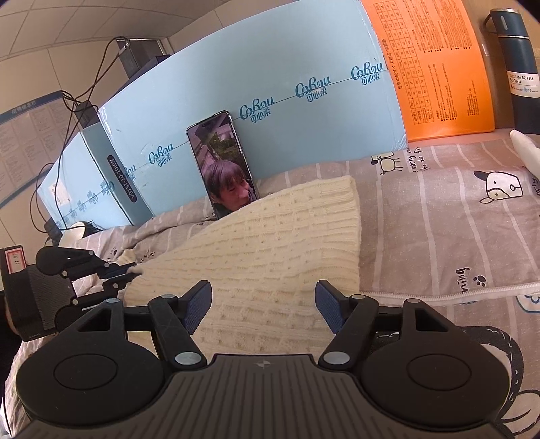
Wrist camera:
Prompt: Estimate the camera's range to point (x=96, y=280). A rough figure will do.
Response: 395mm

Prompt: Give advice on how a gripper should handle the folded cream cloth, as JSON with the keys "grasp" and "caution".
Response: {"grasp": "pinch a folded edge or corner through all the layers", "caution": "lift slowly so it doesn't unfold or drag nearby things along"}

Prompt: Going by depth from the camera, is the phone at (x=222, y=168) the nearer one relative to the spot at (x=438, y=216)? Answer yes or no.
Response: No

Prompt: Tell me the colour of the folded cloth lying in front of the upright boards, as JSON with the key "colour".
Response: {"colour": "cream"}

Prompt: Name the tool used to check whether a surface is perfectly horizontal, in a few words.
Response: A spirit level.

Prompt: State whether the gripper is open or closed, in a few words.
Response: It is open.

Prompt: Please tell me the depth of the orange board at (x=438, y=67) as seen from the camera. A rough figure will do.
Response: 276mm

